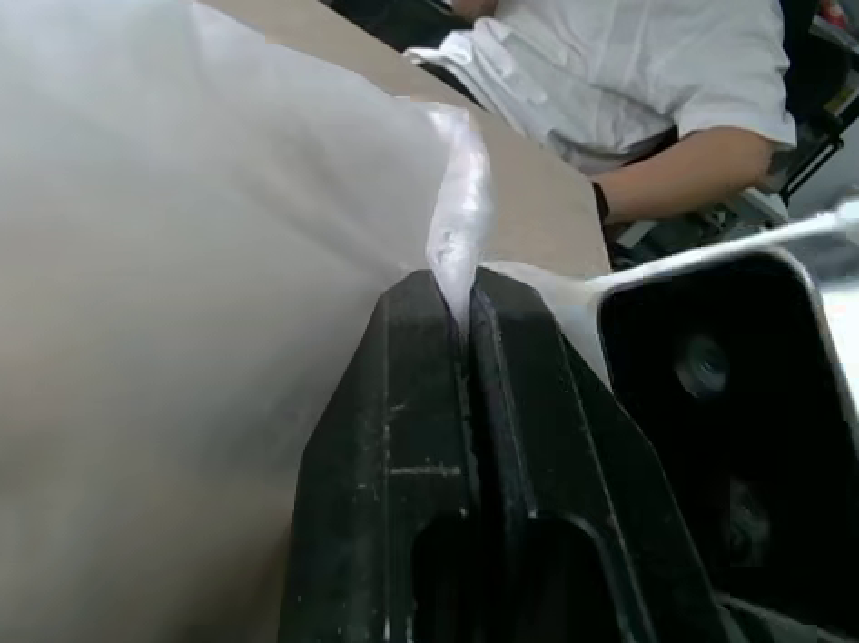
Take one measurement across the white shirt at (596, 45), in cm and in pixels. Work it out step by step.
Physical size ~ 47.8 cm
Opposite edges: (442, 66), (780, 22)
Size in pixels = sqrt((780 - 442)**2 + (66 - 22)**2) = 341 px
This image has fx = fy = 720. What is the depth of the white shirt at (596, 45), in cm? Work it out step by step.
Distance = focal length * physical size / size in pixels = 720 * 47.8 / 341 = 100.9 cm
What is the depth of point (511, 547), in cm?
6.0
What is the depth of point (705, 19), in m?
0.999
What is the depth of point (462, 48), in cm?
111.0
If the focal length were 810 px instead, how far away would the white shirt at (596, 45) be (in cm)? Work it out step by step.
Distance = focal length * physical size / size in pixels = 810 * 47.8 / 341 = 113.5 cm
